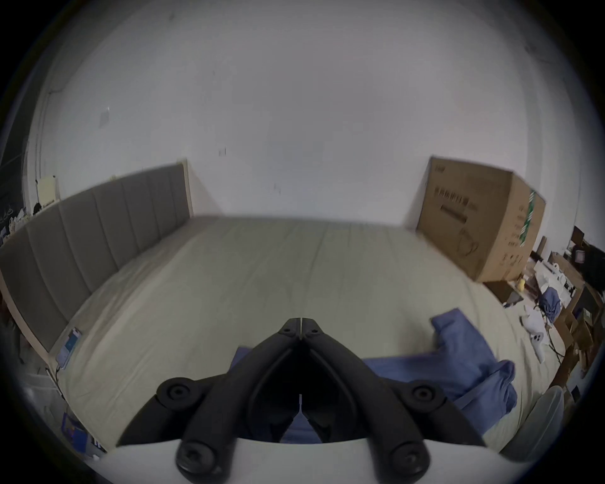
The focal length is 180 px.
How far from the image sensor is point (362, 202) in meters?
1.01

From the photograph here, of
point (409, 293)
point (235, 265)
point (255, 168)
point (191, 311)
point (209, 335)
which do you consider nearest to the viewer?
point (209, 335)

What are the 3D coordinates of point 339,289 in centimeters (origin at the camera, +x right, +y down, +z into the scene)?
(10.5, 13.5, 49.8)

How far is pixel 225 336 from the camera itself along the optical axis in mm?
333

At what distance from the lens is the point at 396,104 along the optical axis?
725mm

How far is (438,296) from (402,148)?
831 mm

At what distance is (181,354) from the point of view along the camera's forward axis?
0.27m

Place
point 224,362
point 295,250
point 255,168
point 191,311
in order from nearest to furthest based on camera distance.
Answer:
point 224,362 → point 191,311 → point 295,250 → point 255,168

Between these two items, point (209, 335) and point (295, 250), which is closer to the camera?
point (209, 335)

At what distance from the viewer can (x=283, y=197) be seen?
100.5cm

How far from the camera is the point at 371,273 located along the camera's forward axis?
22.58 inches

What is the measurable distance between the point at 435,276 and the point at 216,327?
0.74 meters

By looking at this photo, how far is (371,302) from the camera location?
450mm

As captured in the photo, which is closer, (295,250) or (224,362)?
(224,362)

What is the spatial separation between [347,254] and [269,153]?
2.221ft

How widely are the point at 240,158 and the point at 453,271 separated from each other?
121.3 centimetres

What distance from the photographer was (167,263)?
0.54m

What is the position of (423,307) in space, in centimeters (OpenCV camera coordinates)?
(34.9, 18.9, 42.4)

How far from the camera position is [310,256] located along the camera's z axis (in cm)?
65.2

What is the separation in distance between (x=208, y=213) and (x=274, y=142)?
23.97 inches

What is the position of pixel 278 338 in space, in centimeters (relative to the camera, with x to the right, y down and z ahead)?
(-1.3, 5.0, 8.5)

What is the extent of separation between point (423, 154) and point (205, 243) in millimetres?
1284

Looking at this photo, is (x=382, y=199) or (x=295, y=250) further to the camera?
(x=382, y=199)
